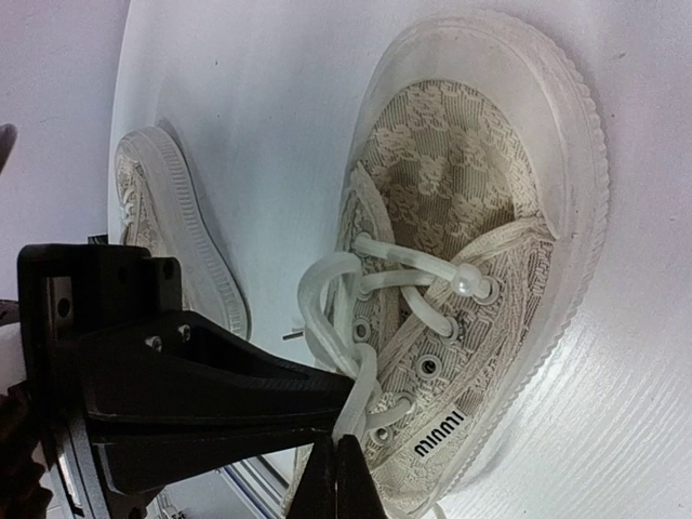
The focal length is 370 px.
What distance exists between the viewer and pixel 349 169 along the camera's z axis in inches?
5.36

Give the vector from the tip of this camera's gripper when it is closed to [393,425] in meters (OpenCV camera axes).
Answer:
(0.017, 0.007, 0.028)

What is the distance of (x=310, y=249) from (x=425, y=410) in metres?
0.132

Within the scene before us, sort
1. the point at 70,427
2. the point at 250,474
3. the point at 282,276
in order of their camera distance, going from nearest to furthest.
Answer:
1. the point at 70,427
2. the point at 282,276
3. the point at 250,474

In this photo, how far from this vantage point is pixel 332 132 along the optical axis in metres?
0.198

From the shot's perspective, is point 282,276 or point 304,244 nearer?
point 304,244

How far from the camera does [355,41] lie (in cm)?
17.6

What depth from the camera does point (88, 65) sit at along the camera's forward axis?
1.420 feet

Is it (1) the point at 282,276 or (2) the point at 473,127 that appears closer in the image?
(2) the point at 473,127

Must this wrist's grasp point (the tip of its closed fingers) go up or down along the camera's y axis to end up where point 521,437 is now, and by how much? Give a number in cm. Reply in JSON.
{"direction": "down", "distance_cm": 3.4}

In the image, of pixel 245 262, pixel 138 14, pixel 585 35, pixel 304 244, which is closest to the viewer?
pixel 585 35

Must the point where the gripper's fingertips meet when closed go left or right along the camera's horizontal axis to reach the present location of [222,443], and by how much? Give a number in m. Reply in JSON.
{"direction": "left", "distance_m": 0.034}

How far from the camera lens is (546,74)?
8.3cm

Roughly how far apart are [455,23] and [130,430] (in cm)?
15.2

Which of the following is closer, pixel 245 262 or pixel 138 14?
pixel 245 262

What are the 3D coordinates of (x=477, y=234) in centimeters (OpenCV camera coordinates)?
(4.8, -0.9, 12.2)

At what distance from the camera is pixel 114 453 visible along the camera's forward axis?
8.1 centimetres

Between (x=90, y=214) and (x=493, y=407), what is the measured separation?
67.4 cm

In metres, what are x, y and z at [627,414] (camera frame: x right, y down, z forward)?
(0.122, 0.065, 0.115)

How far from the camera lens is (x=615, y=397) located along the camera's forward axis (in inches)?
4.66

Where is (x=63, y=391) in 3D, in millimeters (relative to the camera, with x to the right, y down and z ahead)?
(-80, 38, 83)

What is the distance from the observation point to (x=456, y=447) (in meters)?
0.120

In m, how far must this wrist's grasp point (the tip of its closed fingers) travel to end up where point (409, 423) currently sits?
0.034

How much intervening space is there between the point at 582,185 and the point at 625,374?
0.284 feet

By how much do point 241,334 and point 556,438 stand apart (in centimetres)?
22.9

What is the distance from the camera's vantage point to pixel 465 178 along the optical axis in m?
0.118

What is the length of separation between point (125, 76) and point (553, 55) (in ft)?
1.806
